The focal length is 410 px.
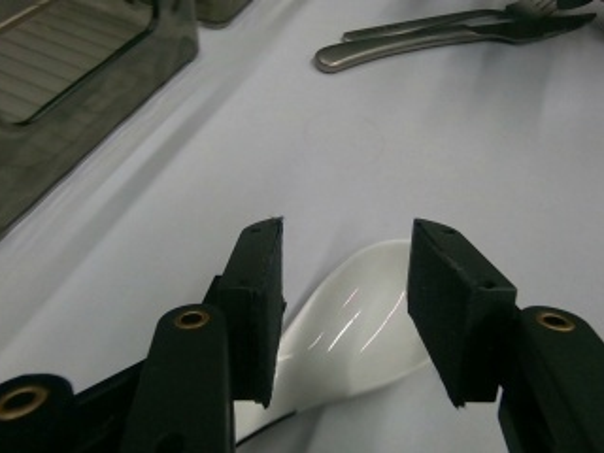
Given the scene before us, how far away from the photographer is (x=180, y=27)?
197mm

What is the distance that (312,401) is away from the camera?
0.124m

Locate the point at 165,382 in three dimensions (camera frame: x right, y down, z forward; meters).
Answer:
(-0.018, 0.021, 0.055)

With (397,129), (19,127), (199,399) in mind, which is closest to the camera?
(199,399)

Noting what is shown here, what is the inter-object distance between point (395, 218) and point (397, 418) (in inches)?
3.11

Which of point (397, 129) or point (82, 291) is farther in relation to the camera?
point (397, 129)

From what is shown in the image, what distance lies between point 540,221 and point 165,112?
0.590ft

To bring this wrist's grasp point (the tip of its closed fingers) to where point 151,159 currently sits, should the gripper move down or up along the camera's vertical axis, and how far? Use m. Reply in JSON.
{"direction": "up", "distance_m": 0.037}

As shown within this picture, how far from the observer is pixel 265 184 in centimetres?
17.7

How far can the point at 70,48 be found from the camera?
21.4 cm

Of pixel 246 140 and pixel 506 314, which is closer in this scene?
pixel 506 314

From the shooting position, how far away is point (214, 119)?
0.642ft

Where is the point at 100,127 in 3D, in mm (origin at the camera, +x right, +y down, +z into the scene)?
(-85, -42, 174)

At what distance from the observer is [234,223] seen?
0.164 meters

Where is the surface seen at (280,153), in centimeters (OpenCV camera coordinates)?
(-1.0, -3.3, 18.7)

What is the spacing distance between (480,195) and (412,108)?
6.1cm

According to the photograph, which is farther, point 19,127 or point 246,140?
point 246,140

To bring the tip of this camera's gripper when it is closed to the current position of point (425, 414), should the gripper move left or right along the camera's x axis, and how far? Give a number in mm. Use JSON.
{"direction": "right", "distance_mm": 27}

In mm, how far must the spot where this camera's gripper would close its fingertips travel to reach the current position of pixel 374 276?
34

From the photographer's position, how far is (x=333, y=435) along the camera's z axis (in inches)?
4.91

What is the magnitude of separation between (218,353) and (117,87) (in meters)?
0.152

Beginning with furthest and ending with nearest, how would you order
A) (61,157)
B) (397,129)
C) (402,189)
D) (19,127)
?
(397,129), (402,189), (61,157), (19,127)

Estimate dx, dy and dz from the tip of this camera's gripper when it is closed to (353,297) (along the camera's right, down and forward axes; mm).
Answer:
(6, 17, 28)

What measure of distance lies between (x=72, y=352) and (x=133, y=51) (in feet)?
0.398

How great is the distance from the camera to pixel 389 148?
196 mm

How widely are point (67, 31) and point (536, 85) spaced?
0.874 ft

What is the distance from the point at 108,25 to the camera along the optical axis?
8.97 inches
